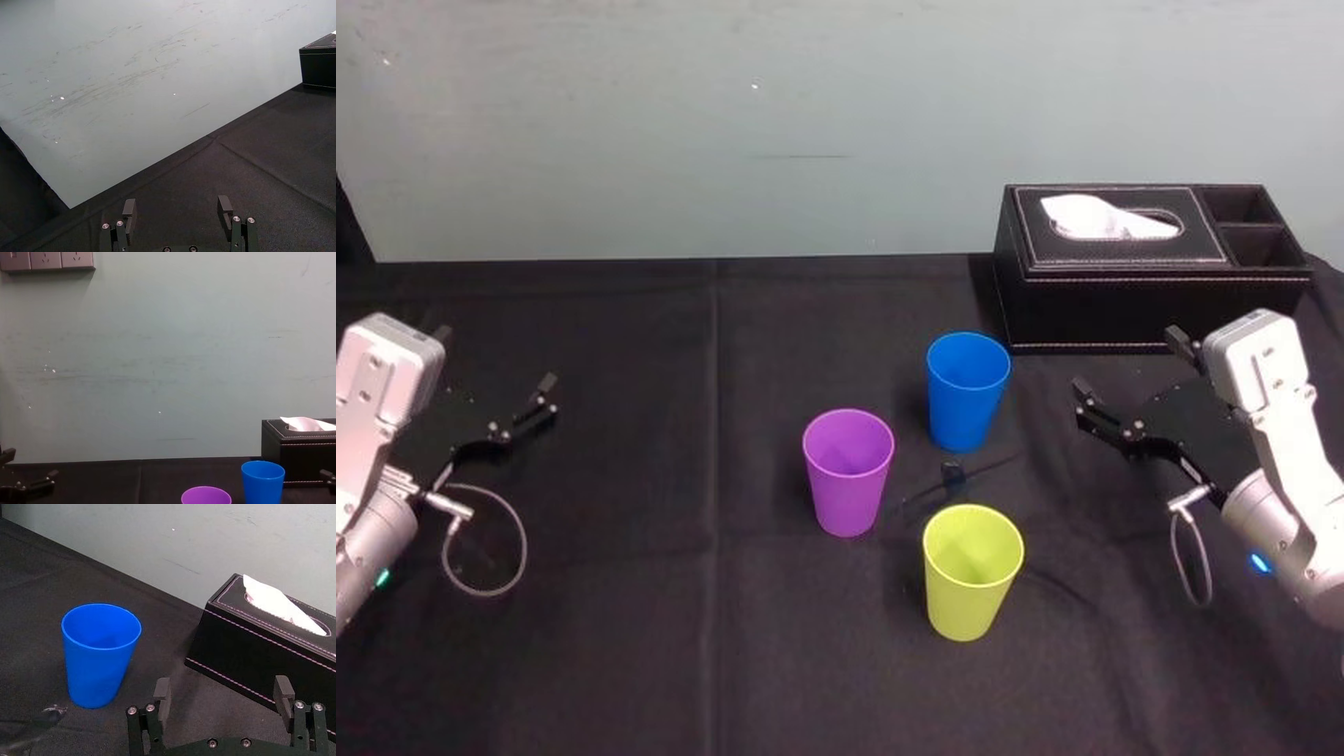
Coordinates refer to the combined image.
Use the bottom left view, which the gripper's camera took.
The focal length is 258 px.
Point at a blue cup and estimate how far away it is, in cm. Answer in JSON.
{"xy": [100, 655], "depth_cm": 19.4}
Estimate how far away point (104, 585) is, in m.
0.42
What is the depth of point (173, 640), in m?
0.36
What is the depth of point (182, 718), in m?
0.26
